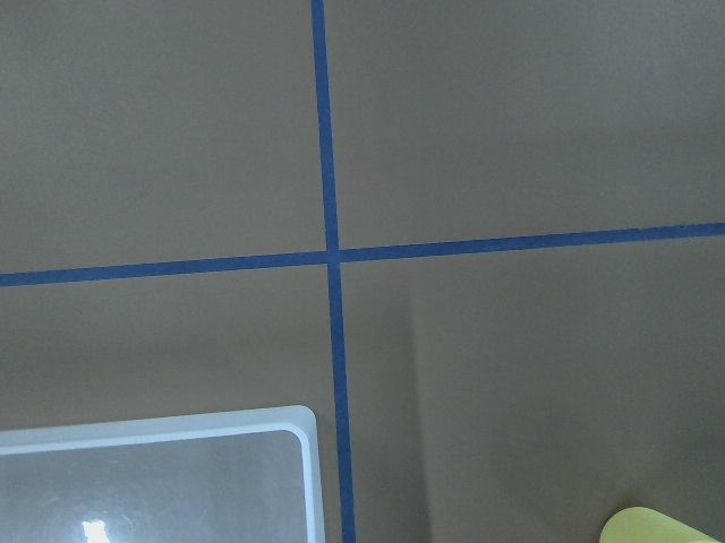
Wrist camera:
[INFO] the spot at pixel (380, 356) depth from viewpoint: 39.9 cm
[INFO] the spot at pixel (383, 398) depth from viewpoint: 39.7 cm
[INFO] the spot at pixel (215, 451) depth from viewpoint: 39.7 cm
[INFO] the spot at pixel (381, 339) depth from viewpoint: 40.0 cm
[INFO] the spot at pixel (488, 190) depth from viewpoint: 40.4 cm
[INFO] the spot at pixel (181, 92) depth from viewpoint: 41.4 cm
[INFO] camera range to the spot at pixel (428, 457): 39.4 cm
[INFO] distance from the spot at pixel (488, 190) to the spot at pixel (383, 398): 17.8 cm
